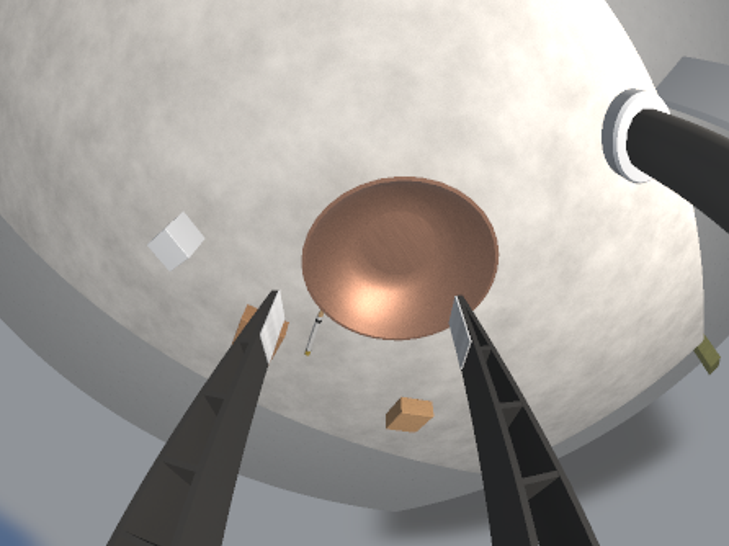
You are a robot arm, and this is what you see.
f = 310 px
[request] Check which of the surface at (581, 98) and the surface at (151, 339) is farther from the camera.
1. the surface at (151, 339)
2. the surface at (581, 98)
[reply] 1
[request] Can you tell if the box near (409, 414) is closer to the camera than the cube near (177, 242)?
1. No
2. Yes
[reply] 1
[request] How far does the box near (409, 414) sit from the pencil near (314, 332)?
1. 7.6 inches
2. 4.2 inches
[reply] 1
